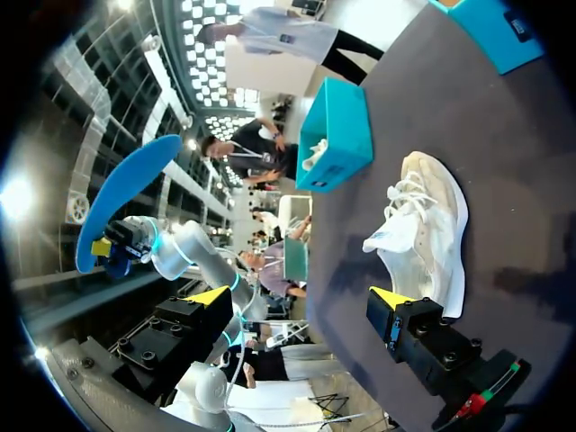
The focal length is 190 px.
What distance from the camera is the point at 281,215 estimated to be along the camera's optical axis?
8.319 ft

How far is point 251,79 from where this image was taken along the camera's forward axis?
4.25m

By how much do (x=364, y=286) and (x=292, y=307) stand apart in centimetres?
440.5

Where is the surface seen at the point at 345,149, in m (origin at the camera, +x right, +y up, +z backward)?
(0.115, 0.184, -0.454)

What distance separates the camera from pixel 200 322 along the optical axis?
0.07 metres

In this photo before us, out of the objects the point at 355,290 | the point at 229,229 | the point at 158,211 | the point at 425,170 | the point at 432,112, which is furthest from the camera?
the point at 229,229

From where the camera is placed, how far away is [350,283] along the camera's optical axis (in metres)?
0.55

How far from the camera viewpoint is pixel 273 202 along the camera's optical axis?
6190mm

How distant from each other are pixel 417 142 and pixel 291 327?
3851 mm

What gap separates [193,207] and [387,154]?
25.145 ft

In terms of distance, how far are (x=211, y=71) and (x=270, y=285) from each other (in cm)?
615.1

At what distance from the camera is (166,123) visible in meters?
4.19

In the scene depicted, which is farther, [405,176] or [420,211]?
[405,176]

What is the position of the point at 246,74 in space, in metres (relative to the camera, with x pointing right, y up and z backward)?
(-1.543, 4.177, -4.024)

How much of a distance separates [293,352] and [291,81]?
6.01 metres

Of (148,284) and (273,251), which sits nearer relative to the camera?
(273,251)

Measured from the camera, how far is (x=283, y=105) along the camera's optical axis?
550.6 cm

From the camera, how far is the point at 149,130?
11.489ft

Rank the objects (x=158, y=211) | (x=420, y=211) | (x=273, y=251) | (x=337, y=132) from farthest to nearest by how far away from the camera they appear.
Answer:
(x=158, y=211) → (x=273, y=251) → (x=337, y=132) → (x=420, y=211)

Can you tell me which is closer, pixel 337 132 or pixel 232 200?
pixel 337 132

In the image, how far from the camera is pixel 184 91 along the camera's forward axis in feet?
14.64

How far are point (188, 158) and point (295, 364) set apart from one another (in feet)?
22.99

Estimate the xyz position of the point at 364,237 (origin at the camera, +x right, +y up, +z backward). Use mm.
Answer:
(178, -44, -501)
